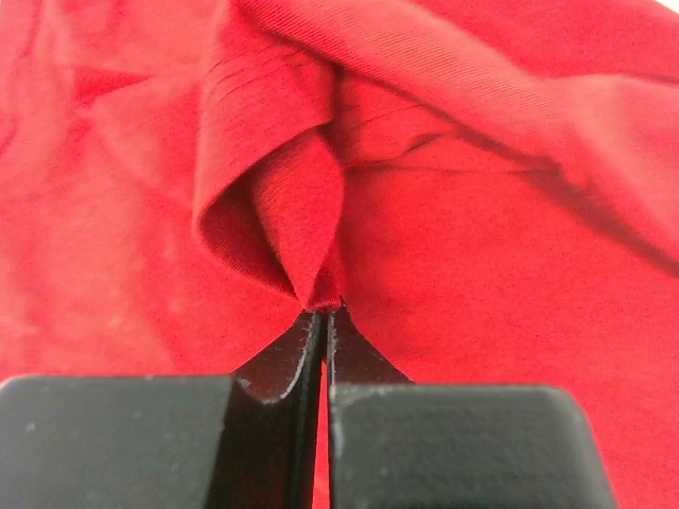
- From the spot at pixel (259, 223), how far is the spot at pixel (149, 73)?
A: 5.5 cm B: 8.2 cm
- B
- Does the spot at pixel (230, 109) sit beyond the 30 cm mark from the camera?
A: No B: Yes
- A
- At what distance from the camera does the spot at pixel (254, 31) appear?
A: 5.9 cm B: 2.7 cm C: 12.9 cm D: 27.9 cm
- C
